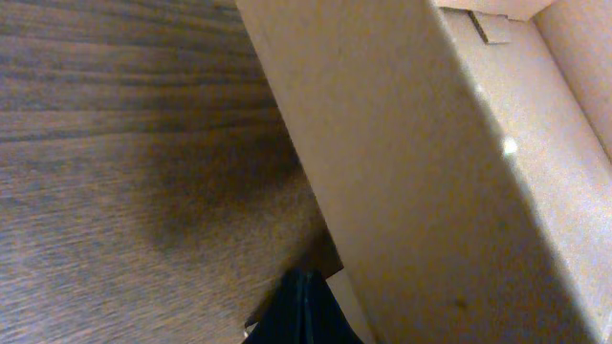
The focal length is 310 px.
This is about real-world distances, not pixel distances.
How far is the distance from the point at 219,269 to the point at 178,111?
62mm

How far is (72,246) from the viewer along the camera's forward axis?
0.294ft

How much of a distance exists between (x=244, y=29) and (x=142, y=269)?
91mm

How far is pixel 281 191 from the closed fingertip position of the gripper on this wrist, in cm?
4.7

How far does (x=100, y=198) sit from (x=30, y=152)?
2.1 centimetres

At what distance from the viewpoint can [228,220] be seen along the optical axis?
0.392 feet

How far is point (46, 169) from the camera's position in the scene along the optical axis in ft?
0.273

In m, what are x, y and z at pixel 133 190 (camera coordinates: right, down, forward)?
(-0.055, 0.006, 0.097)

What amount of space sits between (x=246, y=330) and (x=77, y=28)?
123mm

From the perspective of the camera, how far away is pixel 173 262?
109 millimetres

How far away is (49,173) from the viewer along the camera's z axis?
0.084 metres

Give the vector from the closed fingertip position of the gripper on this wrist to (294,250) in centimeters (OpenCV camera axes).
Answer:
(-0.5, 0.2, 4.8)

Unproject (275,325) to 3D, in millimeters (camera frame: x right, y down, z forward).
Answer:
(-6, 30, 61)

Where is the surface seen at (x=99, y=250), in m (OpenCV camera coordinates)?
(-0.063, 0.024, 0.094)

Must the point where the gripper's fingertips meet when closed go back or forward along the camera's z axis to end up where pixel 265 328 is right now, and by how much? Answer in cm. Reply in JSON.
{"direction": "back", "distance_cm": 3.5}

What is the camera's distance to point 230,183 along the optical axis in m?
0.118

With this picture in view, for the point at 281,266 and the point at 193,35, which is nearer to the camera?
the point at 193,35

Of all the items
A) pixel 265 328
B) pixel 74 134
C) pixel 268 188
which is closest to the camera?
pixel 265 328

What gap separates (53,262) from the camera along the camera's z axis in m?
0.088

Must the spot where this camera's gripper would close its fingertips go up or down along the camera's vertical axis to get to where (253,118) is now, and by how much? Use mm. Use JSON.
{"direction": "up", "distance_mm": 55}

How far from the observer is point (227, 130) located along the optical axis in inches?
4.49

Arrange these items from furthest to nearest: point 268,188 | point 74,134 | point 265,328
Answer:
point 268,188
point 74,134
point 265,328

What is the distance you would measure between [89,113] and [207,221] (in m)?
0.051

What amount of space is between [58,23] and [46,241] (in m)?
0.059

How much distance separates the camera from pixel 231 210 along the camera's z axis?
0.120 meters

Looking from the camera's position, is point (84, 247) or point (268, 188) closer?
point (84, 247)

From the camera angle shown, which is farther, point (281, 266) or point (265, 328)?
point (281, 266)
